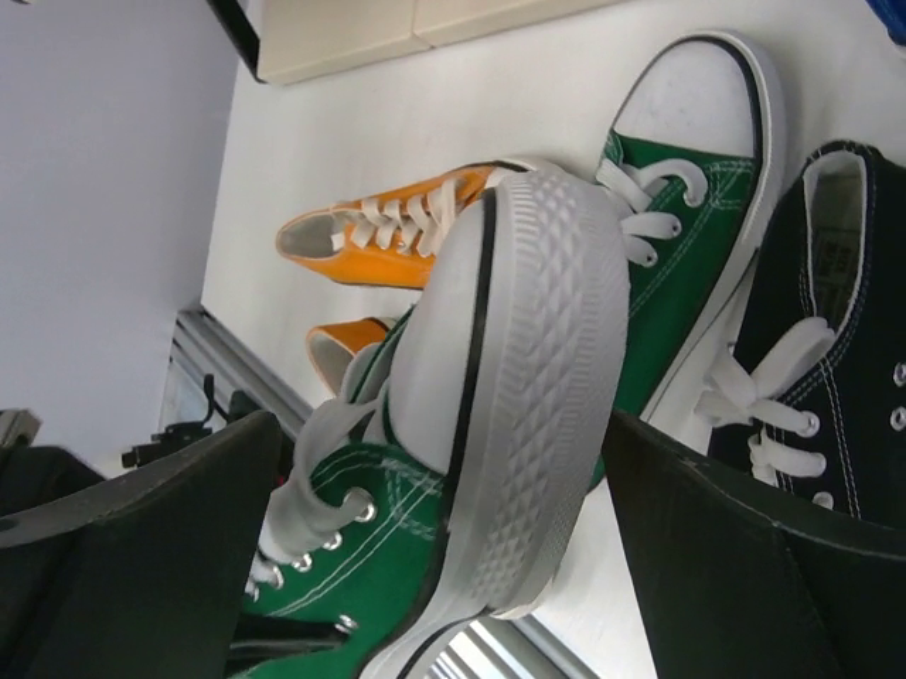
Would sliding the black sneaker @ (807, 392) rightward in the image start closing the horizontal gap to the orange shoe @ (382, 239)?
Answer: no
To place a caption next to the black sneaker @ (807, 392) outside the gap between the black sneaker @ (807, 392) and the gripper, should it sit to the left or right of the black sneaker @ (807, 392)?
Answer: right
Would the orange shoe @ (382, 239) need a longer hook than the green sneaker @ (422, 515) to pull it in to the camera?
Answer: yes
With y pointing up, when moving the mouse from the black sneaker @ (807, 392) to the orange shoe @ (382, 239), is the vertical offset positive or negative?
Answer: positive
